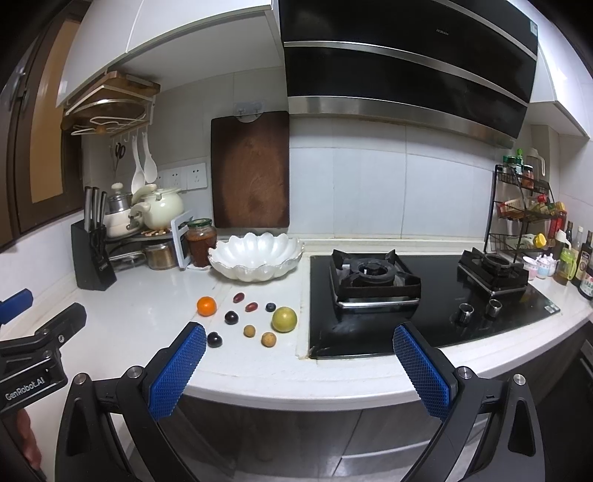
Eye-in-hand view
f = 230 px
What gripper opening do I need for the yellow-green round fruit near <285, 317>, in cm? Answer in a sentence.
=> In reality, the yellow-green round fruit near <285, 317> is 4.6 centimetres wide.
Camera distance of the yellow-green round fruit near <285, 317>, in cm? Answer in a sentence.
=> The distance from the camera to the yellow-green round fruit near <285, 317> is 41.0 centimetres.
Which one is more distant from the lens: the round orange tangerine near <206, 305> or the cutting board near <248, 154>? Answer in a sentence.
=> Between the round orange tangerine near <206, 305> and the cutting board near <248, 154>, the object deeper in the scene is the cutting board.
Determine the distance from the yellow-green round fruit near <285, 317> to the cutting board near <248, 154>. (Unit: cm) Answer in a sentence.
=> distance from the yellow-green round fruit near <285, 317> to the cutting board near <248, 154> is roughly 53.5 centimetres
